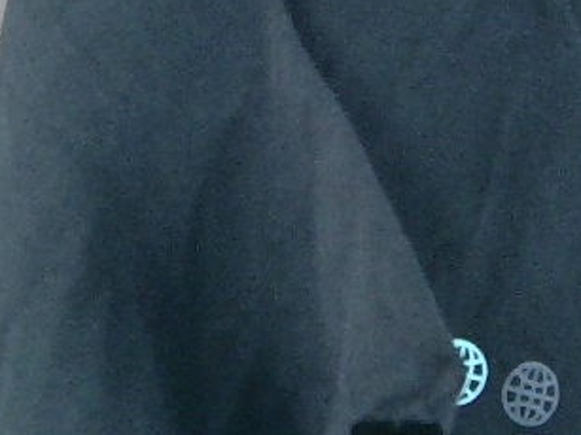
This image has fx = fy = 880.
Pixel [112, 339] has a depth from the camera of 228 mm.
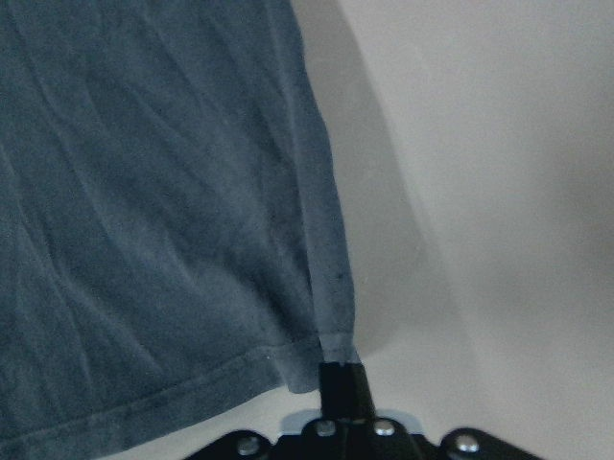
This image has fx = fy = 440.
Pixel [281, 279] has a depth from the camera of 200 mm.
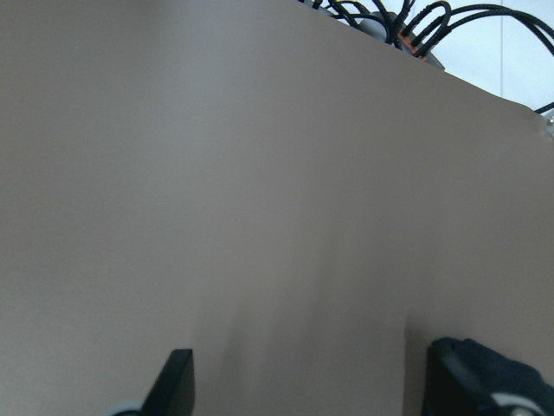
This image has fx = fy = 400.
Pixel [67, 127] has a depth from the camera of 216 mm.
